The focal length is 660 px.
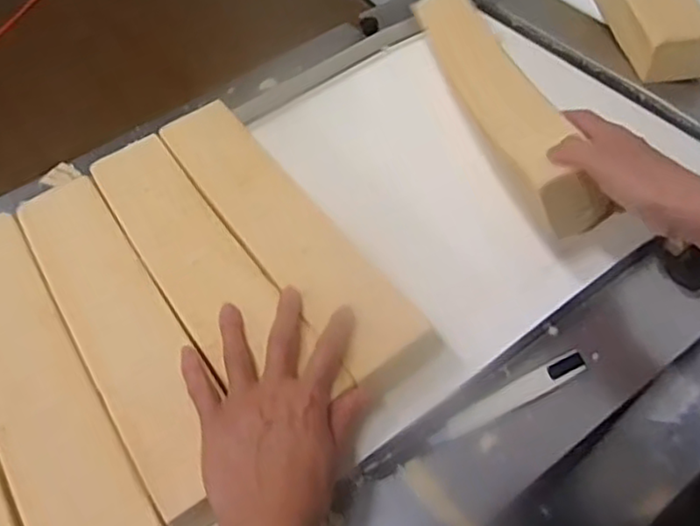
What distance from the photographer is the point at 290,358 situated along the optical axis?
0.509 meters

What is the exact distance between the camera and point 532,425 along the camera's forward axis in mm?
529

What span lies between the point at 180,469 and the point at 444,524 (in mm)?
193

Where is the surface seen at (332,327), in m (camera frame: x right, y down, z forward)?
(-0.014, 0.048, 0.522)

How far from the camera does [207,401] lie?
0.489 meters

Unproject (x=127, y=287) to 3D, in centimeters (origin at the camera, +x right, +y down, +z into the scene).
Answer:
(-19.0, 1.9, 57.3)

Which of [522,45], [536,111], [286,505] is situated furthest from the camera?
[522,45]

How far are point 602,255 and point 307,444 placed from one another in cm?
34.2

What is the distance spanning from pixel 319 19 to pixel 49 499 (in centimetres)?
262.3

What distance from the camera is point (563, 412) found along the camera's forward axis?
536 mm

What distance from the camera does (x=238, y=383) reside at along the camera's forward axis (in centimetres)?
49.7

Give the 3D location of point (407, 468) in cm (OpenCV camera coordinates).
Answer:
(4.4, 15.2, 51.6)

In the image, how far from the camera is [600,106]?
76.3 centimetres

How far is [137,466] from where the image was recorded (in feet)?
1.595

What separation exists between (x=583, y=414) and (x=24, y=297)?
47.3cm

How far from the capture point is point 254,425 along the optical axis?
463 mm

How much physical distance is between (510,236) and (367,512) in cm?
27.6

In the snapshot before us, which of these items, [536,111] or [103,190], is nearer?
[536,111]

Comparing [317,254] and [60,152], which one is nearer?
[317,254]

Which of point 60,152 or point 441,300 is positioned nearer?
point 441,300

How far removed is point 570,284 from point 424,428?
0.596ft

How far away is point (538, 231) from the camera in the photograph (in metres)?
0.655

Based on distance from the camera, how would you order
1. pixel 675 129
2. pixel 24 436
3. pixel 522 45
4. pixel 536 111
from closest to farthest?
pixel 24 436 → pixel 536 111 → pixel 675 129 → pixel 522 45
